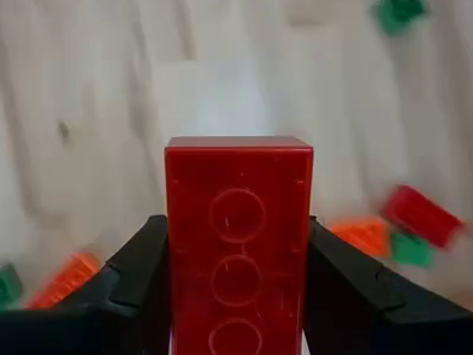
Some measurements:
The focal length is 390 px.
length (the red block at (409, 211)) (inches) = 2.4
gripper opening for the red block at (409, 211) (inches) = 1.3
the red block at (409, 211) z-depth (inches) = 13.5
